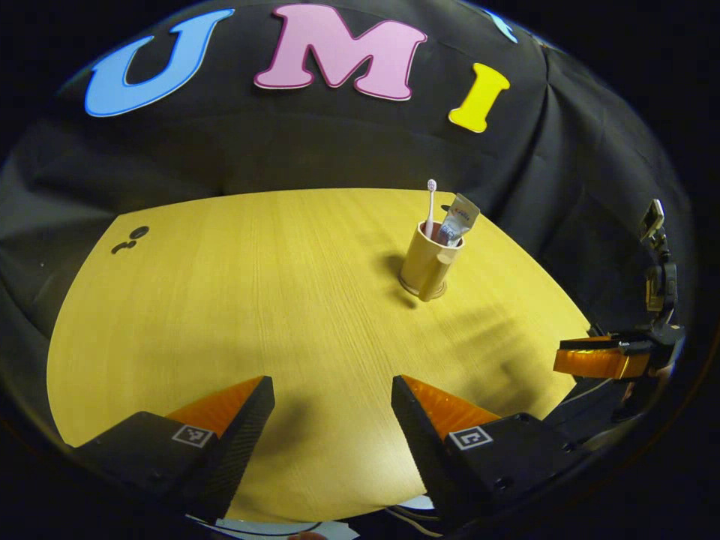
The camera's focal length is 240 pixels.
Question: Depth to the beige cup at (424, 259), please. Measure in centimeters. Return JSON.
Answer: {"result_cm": 33.9}

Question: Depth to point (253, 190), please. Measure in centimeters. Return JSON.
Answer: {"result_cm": 53.2}

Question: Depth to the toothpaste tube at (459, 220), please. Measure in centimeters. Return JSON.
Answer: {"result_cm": 31.2}

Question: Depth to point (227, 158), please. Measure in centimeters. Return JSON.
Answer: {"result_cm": 42.7}

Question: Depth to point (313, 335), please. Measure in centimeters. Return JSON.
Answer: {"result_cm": 28.6}

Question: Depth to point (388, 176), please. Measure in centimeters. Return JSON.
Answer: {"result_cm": 63.8}

